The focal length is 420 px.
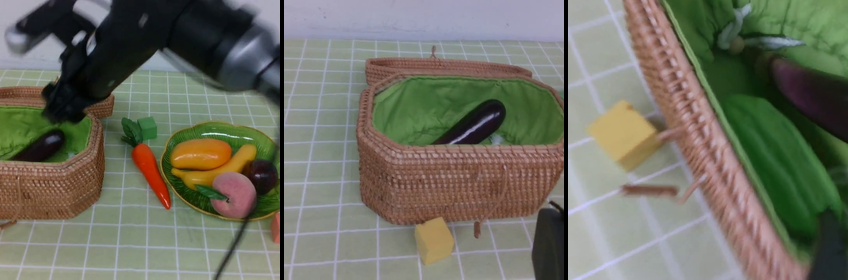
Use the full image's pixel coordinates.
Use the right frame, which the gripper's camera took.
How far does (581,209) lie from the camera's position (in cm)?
33.9

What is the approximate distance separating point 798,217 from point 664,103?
11.4 centimetres

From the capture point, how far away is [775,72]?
303 mm

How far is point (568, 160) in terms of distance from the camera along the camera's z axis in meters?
0.35

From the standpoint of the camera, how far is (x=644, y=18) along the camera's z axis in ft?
0.78

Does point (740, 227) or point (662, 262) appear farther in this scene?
point (662, 262)

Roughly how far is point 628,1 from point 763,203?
13.5 cm

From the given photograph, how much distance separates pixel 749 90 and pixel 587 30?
0.15m

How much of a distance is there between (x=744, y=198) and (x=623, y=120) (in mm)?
144

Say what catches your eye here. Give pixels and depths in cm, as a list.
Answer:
- green bitter gourd [781,161]: 26.3 cm

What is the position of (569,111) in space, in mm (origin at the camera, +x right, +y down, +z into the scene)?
(-112, -23, 362)

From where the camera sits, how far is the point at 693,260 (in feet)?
1.07

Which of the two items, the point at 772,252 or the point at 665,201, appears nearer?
the point at 772,252

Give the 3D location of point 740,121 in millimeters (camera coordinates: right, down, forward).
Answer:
(21, -12, 269)

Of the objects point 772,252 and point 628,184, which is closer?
point 772,252

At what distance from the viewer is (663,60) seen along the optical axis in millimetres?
231

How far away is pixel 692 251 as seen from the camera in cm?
32.7

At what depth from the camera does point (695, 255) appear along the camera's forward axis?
326 mm
